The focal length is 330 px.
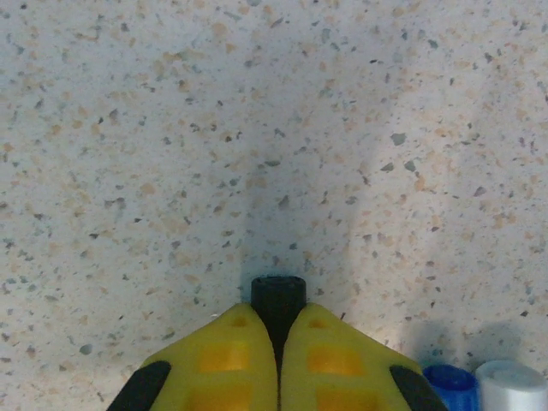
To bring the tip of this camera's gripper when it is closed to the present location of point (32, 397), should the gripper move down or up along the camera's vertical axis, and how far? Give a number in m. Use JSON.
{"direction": "down", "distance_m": 0.022}

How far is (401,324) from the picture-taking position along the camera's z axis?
100mm

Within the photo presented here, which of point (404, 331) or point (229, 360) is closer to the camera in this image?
point (229, 360)

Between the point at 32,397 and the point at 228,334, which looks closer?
the point at 228,334

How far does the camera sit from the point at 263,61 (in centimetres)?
9.5

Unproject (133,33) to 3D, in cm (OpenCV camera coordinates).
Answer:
(-4.0, -4.8, 9.3)

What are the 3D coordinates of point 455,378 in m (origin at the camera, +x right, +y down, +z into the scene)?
(0.049, 0.047, 0.089)

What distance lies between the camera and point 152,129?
94 millimetres

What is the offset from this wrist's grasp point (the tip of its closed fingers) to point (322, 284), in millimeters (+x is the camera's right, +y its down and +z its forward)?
(13, -11, 5)

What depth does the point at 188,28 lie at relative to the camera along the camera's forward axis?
0.094 meters

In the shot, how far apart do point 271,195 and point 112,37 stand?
0.208 ft

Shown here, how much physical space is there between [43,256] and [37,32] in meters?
0.063

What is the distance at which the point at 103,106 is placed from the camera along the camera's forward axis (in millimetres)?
93

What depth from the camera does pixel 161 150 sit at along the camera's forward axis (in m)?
0.095

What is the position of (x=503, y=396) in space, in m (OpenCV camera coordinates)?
(0.062, 0.052, 0.089)

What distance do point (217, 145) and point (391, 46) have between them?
5.8cm

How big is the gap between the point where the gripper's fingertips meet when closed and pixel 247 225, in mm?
30

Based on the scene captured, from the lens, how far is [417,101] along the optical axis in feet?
0.319

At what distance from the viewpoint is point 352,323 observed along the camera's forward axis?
0.325 feet

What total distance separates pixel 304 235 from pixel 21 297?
8.3cm

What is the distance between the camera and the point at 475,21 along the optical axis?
9.7cm

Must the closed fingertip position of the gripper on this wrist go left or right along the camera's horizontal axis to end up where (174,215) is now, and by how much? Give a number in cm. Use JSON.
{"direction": "left", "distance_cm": 3.0}

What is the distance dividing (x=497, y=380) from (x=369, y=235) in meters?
0.052

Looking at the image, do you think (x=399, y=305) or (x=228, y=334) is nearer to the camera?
(x=228, y=334)

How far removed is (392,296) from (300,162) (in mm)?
49
